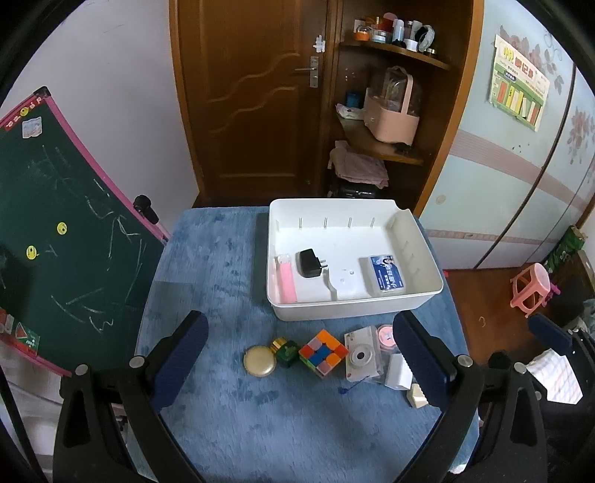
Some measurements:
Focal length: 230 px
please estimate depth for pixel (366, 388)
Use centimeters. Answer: 31.7 centimeters
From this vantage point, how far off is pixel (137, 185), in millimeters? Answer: 823 millimeters
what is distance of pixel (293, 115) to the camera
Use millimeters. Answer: 1148 millimeters
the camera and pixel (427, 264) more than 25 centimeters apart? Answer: yes
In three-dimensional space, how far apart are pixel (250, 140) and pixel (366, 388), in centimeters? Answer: 137.0 centimeters
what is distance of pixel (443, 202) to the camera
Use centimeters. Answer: 84.8 centimeters
